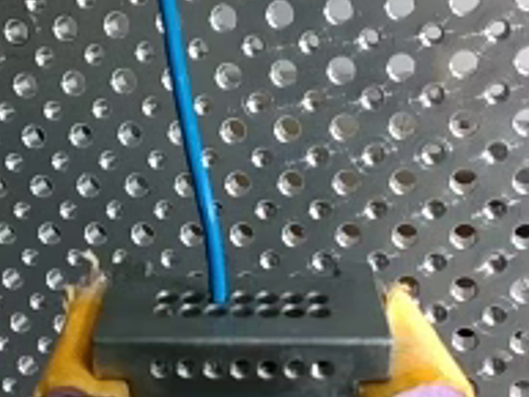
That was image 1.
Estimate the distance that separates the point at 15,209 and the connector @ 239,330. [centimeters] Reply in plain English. approx 23.8 cm
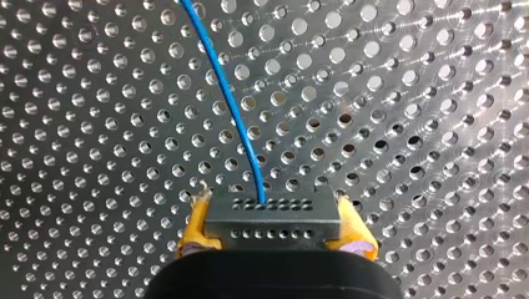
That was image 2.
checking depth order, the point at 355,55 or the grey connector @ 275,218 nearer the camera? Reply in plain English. The nearer one is the grey connector @ 275,218.
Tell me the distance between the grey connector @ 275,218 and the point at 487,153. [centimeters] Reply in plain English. It comes to 18.0 cm.
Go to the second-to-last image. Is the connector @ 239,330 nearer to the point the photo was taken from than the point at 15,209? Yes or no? Yes
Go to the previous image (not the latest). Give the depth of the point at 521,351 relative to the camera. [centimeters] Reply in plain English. It's 30.2 cm away.
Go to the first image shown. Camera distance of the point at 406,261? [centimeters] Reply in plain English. Looks like 30.0 cm.
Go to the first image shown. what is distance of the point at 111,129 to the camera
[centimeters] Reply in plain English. About 30.8 cm.
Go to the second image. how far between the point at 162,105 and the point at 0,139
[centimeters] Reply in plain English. Close to 13.7 cm.
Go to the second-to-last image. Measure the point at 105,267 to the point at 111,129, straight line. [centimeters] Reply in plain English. It's about 5.7 cm.
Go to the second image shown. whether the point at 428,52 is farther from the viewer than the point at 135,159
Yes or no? No
